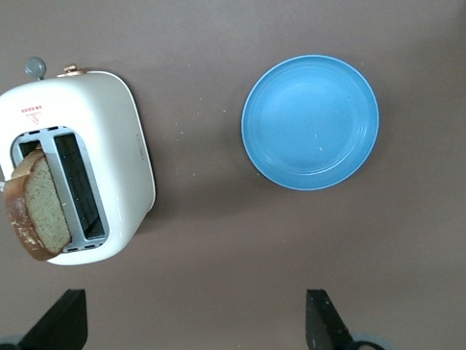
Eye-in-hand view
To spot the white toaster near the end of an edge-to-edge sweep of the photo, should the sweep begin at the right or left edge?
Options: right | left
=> right
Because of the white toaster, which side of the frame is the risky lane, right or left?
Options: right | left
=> left
